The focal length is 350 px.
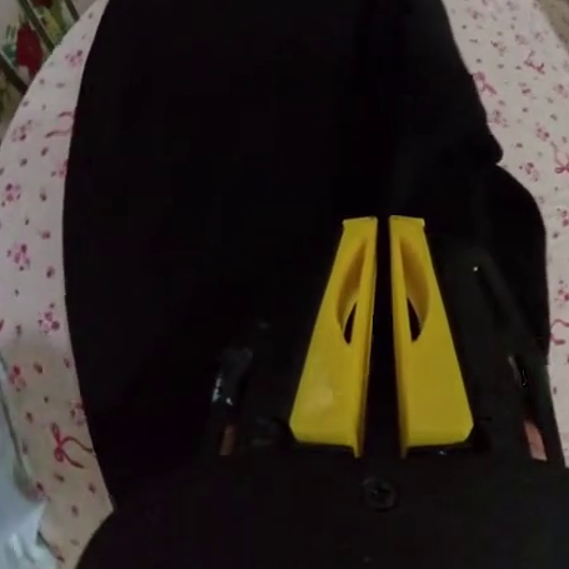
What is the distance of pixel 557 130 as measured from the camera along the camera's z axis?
23.4 centimetres

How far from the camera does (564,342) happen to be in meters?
0.211

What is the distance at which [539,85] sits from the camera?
24.0 centimetres

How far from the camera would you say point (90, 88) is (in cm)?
20.2

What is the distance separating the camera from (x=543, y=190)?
0.740 ft

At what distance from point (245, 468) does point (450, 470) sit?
0.034m

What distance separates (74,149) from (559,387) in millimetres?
380

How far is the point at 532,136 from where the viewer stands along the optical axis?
9.16 inches

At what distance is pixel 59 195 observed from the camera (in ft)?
0.727

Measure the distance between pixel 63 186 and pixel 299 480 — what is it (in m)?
0.251

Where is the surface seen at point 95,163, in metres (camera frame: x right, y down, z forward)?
(-0.122, -0.069, 0.199)

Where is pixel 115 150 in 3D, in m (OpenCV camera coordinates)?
(-0.109, -0.077, 0.199)

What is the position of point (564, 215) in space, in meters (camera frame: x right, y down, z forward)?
(0.231, -0.051, 0.224)

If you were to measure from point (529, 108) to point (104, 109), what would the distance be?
13.72 inches

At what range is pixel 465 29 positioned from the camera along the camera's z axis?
0.812ft

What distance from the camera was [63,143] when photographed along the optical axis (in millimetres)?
226
